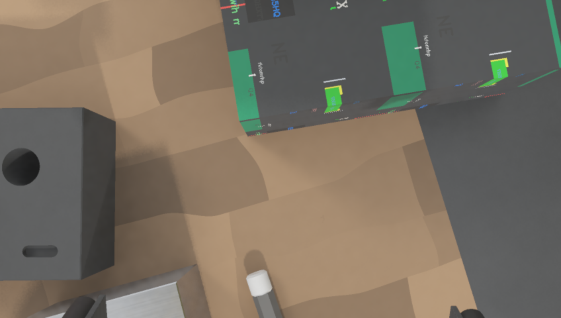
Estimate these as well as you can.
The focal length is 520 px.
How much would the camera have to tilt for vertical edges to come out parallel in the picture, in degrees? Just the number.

86

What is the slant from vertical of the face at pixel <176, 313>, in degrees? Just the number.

90

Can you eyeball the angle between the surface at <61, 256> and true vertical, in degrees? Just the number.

90

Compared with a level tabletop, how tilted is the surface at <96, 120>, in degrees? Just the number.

90

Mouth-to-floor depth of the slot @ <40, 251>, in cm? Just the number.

0.3

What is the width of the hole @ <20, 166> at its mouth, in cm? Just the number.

1.6

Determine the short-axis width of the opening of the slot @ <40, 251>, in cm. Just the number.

0.5

